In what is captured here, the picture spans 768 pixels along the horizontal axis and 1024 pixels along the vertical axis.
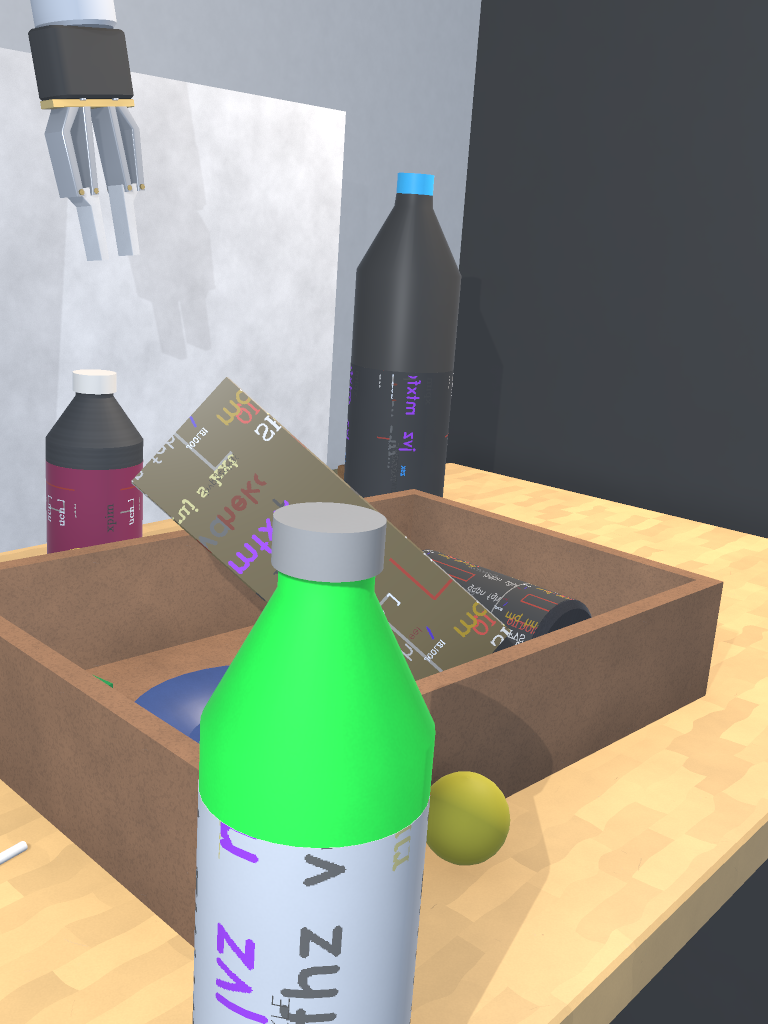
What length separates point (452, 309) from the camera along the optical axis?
87.2 centimetres

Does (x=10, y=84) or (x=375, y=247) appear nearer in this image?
(x=375, y=247)

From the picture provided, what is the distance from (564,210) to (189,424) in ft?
2.372

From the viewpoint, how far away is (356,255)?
4736mm

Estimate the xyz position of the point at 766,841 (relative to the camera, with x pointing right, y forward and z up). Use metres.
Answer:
(0.192, 0.532, -0.165)

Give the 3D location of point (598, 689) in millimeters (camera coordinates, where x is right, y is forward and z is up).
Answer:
(114, 566, -95)

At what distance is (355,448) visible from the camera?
89.9 cm

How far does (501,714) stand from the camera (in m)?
0.505

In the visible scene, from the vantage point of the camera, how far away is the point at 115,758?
426 mm

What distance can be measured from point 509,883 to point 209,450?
244 mm

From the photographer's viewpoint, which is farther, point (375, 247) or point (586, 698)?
point (375, 247)

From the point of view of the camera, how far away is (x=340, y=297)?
15.452 feet

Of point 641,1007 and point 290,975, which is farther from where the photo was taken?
point 641,1007

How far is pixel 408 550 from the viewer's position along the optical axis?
0.527 metres

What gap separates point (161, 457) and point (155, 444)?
709 mm

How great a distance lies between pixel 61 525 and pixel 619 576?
385mm

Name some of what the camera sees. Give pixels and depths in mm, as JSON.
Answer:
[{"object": "ball", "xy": [466, 818], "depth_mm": 449}]

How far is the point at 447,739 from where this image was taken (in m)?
0.479
